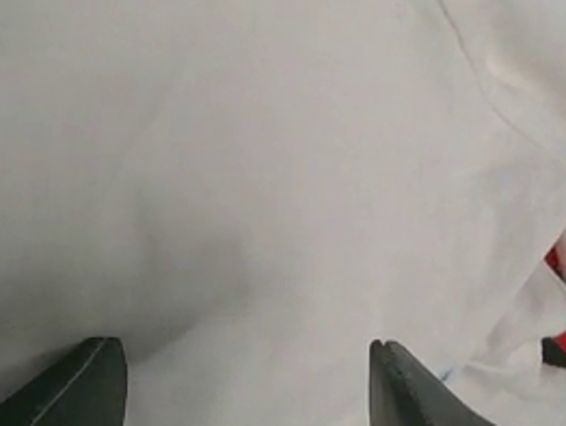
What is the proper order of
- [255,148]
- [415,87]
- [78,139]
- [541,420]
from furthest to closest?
[541,420] → [415,87] → [255,148] → [78,139]

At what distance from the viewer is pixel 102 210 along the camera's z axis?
150 mm

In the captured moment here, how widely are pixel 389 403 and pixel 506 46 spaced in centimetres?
14.4

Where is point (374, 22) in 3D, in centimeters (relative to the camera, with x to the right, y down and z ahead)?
(2.2, -4.5, 19.9)

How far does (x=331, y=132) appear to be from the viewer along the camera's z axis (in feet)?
0.635

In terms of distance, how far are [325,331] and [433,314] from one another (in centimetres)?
5.0

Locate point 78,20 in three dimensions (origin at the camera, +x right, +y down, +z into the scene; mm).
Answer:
(-34, -32, 141)

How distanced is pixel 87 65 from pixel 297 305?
0.076 metres

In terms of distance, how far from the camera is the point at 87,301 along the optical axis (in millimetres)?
151

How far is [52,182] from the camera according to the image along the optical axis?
142 millimetres

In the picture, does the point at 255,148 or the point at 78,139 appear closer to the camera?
the point at 78,139

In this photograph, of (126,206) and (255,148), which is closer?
(126,206)

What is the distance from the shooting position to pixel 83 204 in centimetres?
14.7

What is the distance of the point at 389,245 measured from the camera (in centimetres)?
21.8

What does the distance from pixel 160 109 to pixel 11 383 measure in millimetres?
55

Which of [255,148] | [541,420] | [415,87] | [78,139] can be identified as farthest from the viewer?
[541,420]

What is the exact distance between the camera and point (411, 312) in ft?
0.754

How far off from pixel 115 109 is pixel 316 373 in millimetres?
84

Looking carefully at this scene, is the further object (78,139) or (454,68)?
(454,68)

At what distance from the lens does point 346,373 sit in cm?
20.7

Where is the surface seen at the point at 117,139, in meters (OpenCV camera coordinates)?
(-0.029, -0.013, 0.150)

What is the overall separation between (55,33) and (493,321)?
0.175m

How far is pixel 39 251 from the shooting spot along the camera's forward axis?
0.464 ft
